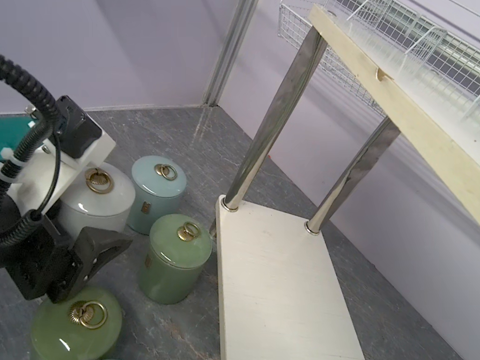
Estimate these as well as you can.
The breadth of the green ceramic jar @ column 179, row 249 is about 6.6 cm.
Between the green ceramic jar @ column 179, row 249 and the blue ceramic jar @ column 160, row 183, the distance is 10.4 cm.
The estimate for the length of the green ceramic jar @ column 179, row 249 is 11.0 cm.
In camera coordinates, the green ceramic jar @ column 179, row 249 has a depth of 37.7 cm.
